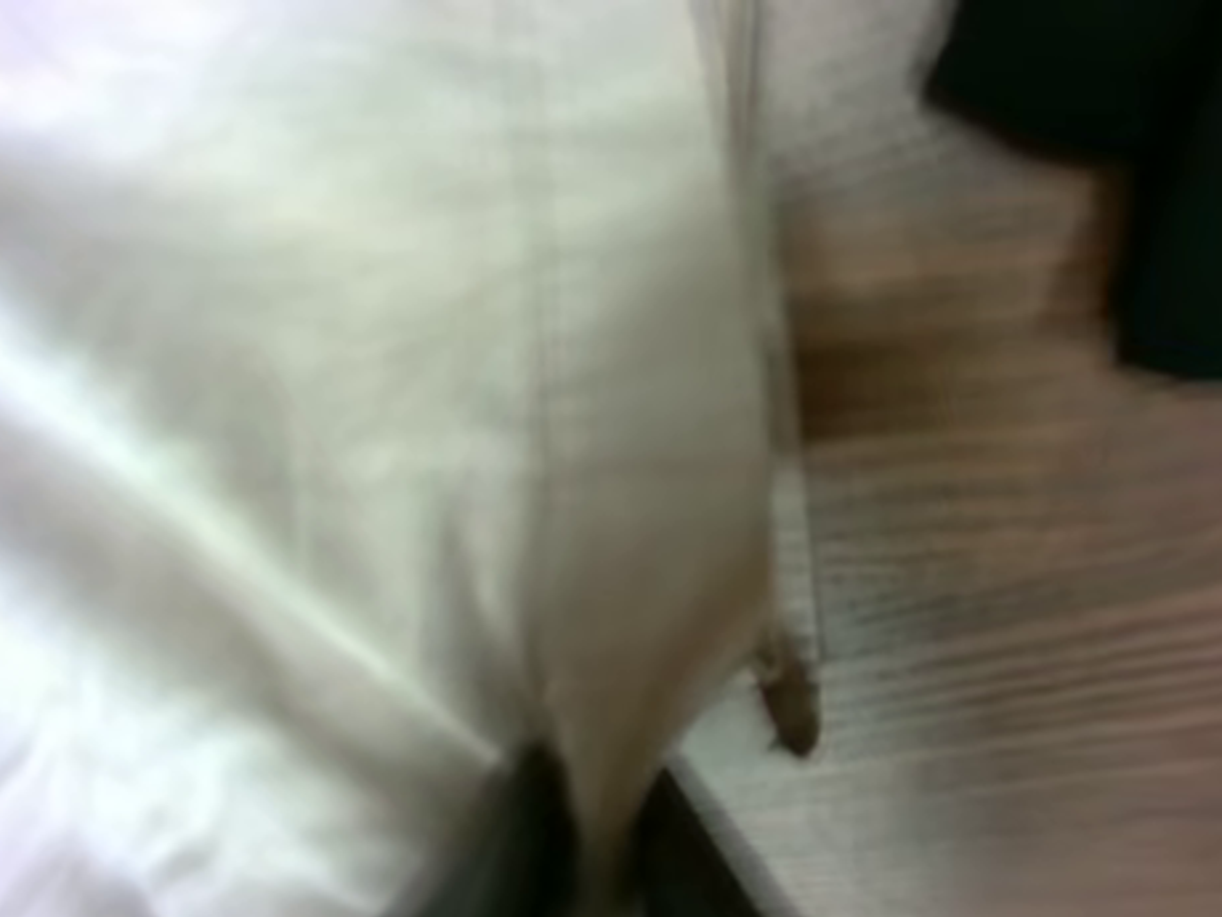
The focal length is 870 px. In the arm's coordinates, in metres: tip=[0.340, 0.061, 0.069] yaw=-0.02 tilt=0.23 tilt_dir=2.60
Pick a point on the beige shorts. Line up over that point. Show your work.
Beige shorts: at (622, 530)
Spot straight below the gripper: (670, 541)
Gap right in the image: about -0.009 m
Gap up in the image: about 0.002 m
Image right, in the arm's axes = (cos(yaw), sin(yaw)) = (cos(-0.02), sin(-0.02)) = (1.000, -0.020)
Image up, in the arm's axes = (-sin(yaw), cos(yaw)) = (0.020, 1.000)
Move = gap right * image right + gap up * image up = -0.009 * (1.000, -0.020) + 0.002 * (0.020, 1.000) = (-0.009, 0.002) m
Goal = tip + move = (0.340, 0.061) + (-0.009, 0.002) = (0.331, 0.063) m
Distance to move = sqrt((-0.009)^2 + 0.002^2) = 0.009 m
Lined up already (within 0.02 m)? 0.009 < 0.02, so yes
